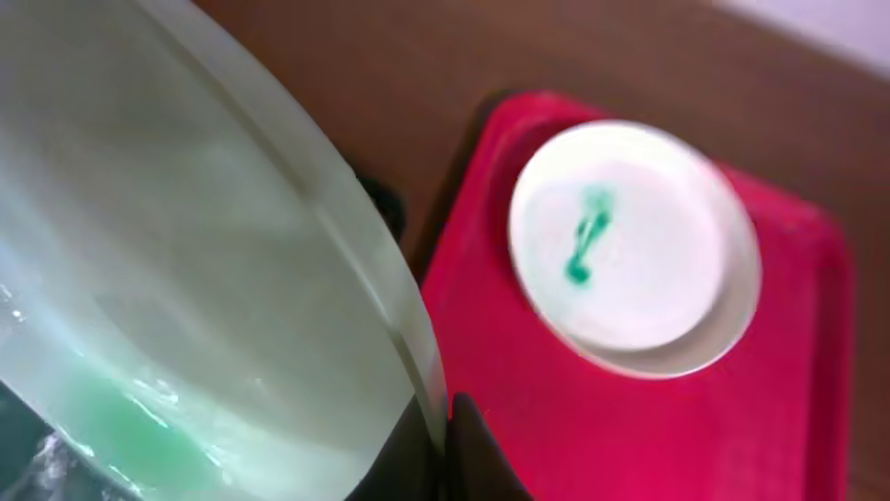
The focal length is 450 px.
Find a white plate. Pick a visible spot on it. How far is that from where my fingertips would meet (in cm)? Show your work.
Where the fingertips would meet: pixel (440, 414), depth ≈ 9.5 cm
White plate: pixel (634, 241), depth ≈ 33.6 cm
Forward = object depth - fingertip depth = 33.6 - 9.5 = 24.1 cm
Right of the fingertips ≈ 14.5 cm
Down from the fingertips ≈ -4.0 cm
Total distance = sqrt(forward^2 + right^2 + down^2) = sqrt(24.1^2 + 14.5^2 + (-4.0)^2) = 28.4 cm
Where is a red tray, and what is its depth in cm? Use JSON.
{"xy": [727, 433], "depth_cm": 30.1}
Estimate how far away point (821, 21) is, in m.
0.44
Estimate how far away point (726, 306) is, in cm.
32.0
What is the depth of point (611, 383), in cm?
29.9
